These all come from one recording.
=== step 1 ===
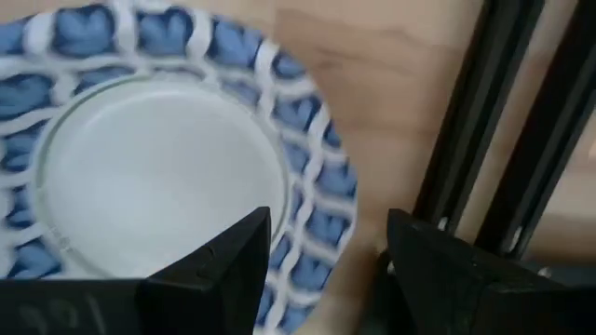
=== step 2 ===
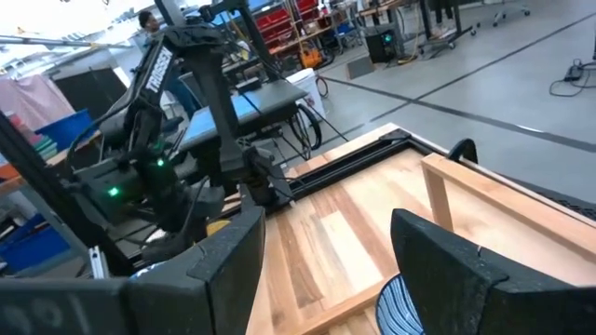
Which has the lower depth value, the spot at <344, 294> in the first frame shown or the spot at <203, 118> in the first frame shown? the spot at <203, 118> in the first frame shown
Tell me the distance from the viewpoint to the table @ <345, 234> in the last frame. 54.9 centimetres
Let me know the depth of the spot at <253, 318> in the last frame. 45.9 centimetres
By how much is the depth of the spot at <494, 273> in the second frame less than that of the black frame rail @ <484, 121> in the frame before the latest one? 10.2 centimetres
